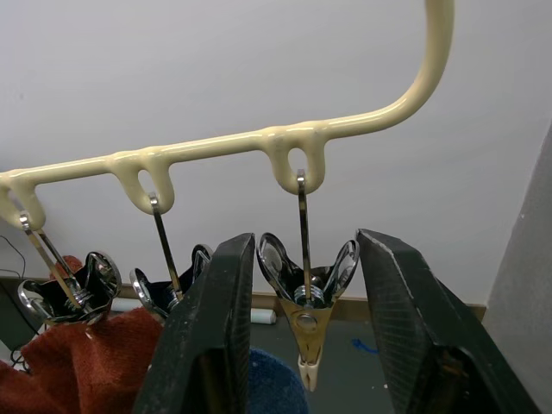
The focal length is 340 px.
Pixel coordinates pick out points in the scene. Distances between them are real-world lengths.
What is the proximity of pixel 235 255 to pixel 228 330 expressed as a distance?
0.071 feet

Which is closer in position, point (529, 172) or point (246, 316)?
point (246, 316)

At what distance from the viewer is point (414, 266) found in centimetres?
7.5

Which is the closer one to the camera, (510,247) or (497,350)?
(497,350)

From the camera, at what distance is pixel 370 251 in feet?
0.307

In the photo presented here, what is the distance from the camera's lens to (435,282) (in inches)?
2.81

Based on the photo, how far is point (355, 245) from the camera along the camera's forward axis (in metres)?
0.110

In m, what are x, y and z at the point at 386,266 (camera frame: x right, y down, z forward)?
(0.026, 0.015, 0.080)

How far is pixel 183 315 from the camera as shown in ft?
0.217

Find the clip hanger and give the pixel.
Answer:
(216, 141)

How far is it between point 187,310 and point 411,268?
1.92 inches

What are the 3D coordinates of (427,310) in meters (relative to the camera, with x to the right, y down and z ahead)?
(0.029, 0.021, 0.065)

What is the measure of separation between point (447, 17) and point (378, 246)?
0.059 metres

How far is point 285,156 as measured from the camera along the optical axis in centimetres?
11.9

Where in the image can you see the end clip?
(305, 341)

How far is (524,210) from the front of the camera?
0.728m

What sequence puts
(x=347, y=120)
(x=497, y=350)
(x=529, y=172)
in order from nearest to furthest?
(x=497, y=350)
(x=347, y=120)
(x=529, y=172)

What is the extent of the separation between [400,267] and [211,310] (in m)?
0.042

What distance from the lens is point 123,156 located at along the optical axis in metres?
0.125
